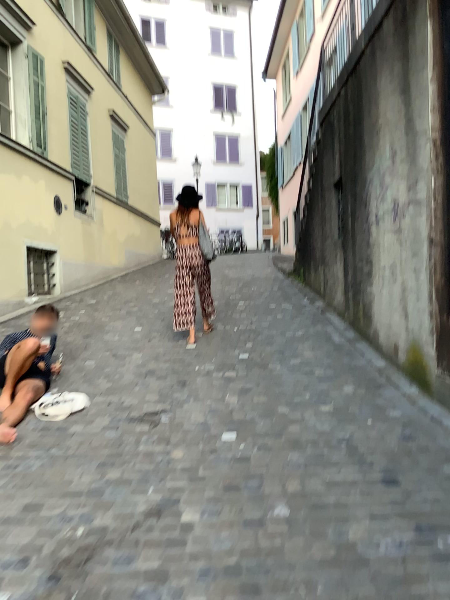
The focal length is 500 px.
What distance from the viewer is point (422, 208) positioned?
3.56 meters

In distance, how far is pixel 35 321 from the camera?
4148 mm

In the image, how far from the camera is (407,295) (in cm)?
382

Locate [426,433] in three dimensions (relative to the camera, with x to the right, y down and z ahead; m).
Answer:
(1.26, 0.87, 3.09)

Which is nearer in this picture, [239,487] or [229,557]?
[229,557]

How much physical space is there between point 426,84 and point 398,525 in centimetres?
276

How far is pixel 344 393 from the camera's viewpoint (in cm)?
381

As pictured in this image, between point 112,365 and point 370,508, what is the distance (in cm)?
273

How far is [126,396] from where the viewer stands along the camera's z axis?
3746 millimetres

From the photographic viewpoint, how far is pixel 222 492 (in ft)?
8.03

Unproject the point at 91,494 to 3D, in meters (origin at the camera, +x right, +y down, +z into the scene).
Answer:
(-0.64, 0.97, 2.42)

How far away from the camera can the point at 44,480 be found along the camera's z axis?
2555 mm

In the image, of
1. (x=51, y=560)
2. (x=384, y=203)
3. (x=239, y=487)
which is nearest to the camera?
(x=51, y=560)

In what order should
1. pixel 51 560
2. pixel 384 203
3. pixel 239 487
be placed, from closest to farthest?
pixel 51 560, pixel 239 487, pixel 384 203

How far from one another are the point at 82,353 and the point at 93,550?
2.93 metres

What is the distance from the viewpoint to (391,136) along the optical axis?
4176mm

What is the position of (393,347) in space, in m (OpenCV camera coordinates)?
(1.40, 0.44, 4.10)

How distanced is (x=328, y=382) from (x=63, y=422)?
2.07 metres

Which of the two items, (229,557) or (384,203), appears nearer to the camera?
(229,557)

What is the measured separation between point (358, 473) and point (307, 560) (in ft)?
2.62

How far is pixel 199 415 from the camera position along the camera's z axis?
3.41 metres

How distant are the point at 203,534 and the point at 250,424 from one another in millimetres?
1198
